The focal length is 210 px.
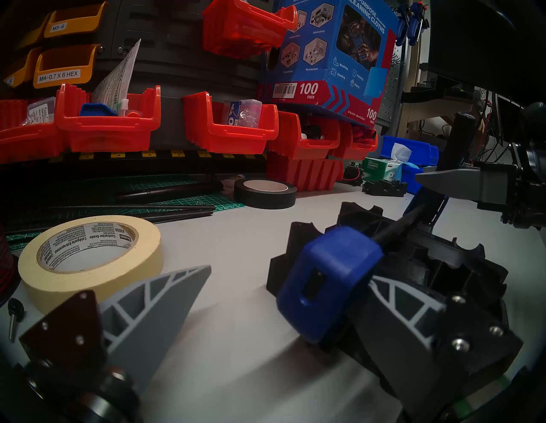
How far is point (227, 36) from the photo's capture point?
264 millimetres

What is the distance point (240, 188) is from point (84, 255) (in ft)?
0.72

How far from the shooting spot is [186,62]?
1.116ft

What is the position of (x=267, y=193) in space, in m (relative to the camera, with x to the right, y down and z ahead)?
(-0.007, -0.029, 0.318)

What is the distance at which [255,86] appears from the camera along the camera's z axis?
43.4cm

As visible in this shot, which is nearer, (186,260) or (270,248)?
(186,260)

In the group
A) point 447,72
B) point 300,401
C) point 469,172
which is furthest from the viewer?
point 447,72

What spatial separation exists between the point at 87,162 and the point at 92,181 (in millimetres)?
44

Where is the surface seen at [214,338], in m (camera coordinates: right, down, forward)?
(-0.034, 0.073, 0.113)

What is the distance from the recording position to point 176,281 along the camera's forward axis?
8.6 centimetres

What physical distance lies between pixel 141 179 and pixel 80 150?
9.09 inches

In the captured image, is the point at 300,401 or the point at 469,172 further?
the point at 469,172

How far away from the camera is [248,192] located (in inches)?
12.61

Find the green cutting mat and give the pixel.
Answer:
(182, 203)

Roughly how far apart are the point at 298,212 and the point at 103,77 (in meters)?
0.40

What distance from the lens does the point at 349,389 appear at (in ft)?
0.30

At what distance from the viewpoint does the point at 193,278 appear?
98mm

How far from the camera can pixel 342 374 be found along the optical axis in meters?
0.10
